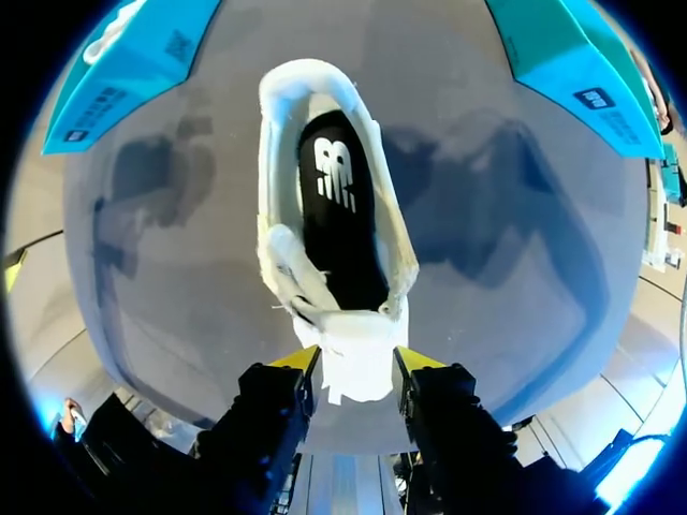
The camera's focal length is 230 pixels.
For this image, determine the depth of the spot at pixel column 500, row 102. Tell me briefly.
Approximately 170 mm.

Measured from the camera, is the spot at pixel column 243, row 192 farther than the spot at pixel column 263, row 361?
No.

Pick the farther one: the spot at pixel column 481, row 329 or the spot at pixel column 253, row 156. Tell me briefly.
The spot at pixel column 481, row 329 is deeper.

